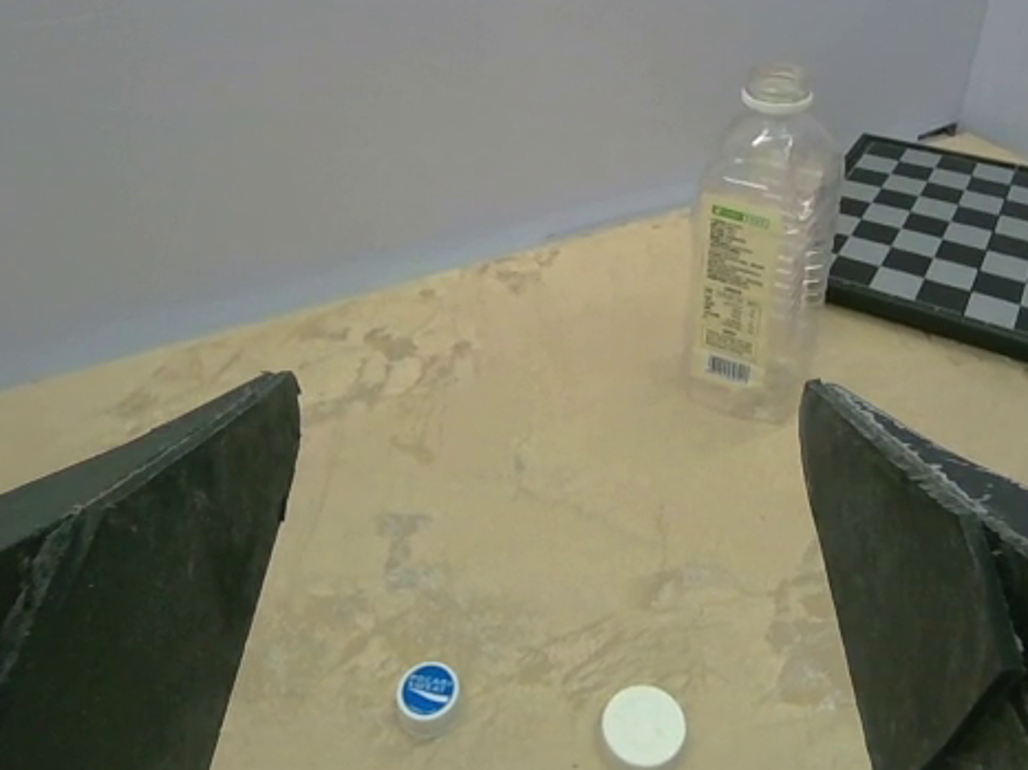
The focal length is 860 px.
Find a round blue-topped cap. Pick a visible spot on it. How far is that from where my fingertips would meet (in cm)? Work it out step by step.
Where the fingertips would meet: at (546, 400), depth ≈ 14.8 cm
Round blue-topped cap: at (426, 698), depth ≈ 39.7 cm
Forward = object depth - fingertip depth = 39.7 - 14.8 = 24.9 cm
Right of the fingertips ≈ -7.0 cm
Down from the fingertips ≈ 18.0 cm
Distance = sqrt(forward^2 + right^2 + down^2) = sqrt(24.9^2 + (-7.0)^2 + 18.0^2) = 31.5 cm
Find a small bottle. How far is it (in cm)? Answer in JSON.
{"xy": [768, 197], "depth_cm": 49.5}
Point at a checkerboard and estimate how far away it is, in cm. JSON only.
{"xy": [984, 252], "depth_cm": 72.4}
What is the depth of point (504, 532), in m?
0.499
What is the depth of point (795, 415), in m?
0.584
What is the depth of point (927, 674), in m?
0.094
